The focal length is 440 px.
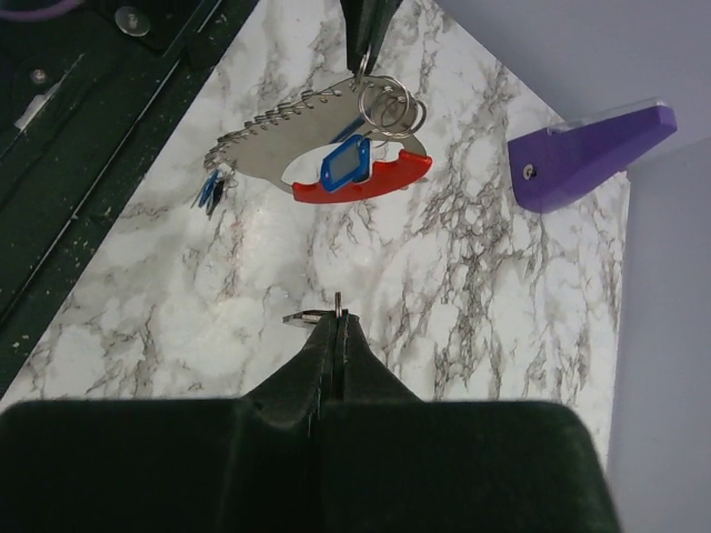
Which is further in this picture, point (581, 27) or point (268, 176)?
point (581, 27)

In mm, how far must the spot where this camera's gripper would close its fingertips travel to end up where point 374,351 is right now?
334

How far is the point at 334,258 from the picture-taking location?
473mm

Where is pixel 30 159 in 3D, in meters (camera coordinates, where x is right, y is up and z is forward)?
(-0.267, 0.089, 0.350)

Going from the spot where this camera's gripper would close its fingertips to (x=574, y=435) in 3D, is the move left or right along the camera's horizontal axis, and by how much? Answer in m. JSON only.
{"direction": "right", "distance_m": 0.022}

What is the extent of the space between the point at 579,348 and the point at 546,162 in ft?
0.920

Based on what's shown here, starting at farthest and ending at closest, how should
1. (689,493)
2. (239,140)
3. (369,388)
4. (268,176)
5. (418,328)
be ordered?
(689,493)
(418,328)
(268,176)
(239,140)
(369,388)

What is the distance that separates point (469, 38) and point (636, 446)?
2.152 ft

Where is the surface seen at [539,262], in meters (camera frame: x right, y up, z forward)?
(0.268, 0.009, 0.645)

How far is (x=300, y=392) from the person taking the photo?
0.276 ft

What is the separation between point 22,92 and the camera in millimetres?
354

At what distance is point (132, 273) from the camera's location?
37.1 cm

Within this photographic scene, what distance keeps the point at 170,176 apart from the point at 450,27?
1.599 feet

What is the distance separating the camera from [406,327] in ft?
1.645

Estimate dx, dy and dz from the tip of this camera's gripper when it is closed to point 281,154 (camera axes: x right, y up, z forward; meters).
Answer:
(-0.042, 0.090, 0.122)

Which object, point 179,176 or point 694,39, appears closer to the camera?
point 179,176

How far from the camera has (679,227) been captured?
0.721 metres

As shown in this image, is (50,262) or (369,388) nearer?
(369,388)

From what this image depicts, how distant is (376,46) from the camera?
0.197 meters

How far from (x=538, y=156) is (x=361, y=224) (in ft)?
0.976

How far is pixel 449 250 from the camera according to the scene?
1.835 ft

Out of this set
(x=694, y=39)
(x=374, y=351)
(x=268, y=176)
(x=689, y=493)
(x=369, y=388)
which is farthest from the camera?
(x=694, y=39)

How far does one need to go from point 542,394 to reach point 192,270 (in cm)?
47.9

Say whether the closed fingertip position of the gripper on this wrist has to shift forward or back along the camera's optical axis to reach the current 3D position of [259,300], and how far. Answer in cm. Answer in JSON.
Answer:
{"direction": "forward", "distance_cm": 27.3}

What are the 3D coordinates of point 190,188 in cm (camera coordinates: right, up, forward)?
(-15.9, 7.6, 41.0)

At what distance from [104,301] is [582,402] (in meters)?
0.625

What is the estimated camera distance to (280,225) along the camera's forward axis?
0.449 metres
